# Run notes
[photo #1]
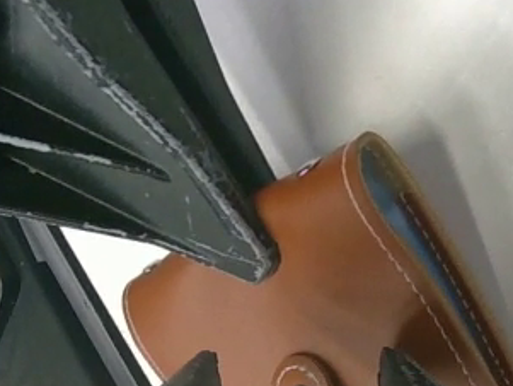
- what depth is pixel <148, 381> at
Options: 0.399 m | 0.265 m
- 0.265 m
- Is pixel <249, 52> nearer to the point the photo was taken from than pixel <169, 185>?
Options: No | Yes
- No
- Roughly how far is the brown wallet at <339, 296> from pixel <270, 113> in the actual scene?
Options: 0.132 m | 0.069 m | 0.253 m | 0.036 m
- 0.069 m
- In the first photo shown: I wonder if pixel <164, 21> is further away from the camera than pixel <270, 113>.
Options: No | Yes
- No
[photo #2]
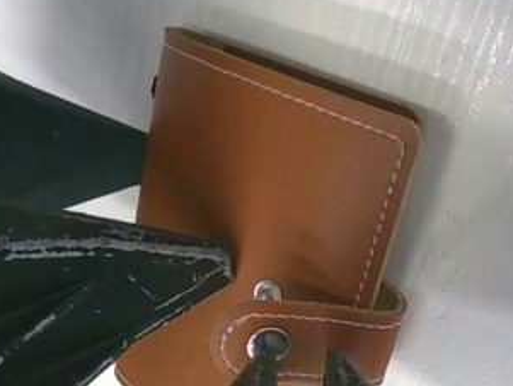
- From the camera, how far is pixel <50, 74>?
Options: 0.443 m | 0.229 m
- 0.229 m
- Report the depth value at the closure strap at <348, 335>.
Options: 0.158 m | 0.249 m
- 0.158 m
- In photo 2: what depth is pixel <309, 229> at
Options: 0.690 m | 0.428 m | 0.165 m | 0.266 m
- 0.165 m
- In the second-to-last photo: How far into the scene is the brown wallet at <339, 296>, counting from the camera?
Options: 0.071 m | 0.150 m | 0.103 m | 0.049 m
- 0.150 m
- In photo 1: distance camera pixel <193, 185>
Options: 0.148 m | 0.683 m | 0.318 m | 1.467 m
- 0.148 m
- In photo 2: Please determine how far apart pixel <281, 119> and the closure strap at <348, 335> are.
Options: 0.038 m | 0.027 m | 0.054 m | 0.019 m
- 0.054 m
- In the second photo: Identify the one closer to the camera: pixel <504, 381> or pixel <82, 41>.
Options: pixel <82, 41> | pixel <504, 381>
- pixel <504, 381>
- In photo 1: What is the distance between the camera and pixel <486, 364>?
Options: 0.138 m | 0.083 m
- 0.138 m
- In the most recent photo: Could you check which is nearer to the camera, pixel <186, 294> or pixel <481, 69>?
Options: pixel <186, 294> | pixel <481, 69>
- pixel <481, 69>
